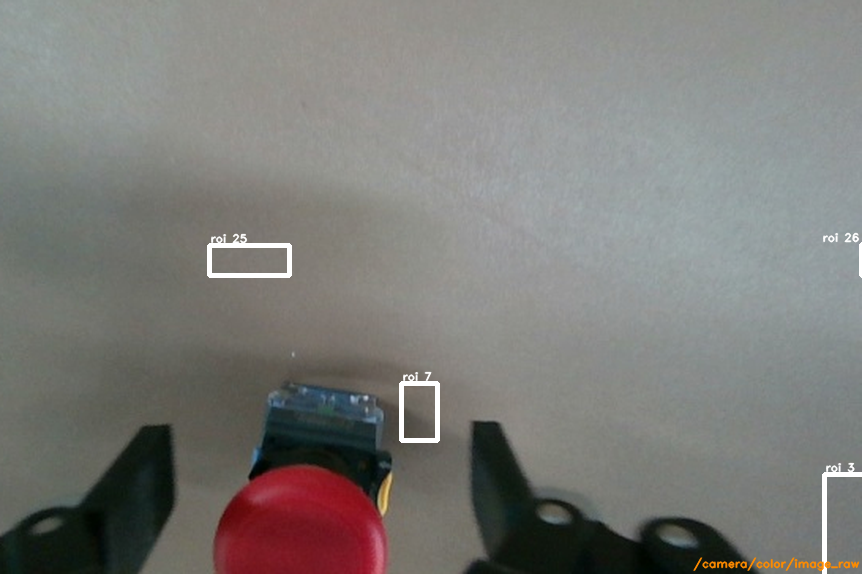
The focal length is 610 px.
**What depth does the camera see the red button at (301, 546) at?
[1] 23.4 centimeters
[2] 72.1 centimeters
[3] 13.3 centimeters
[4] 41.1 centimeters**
[3] 13.3 centimeters

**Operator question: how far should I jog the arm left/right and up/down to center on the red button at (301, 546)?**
0.3 centimeters to the left, 0.8 centimeters down.

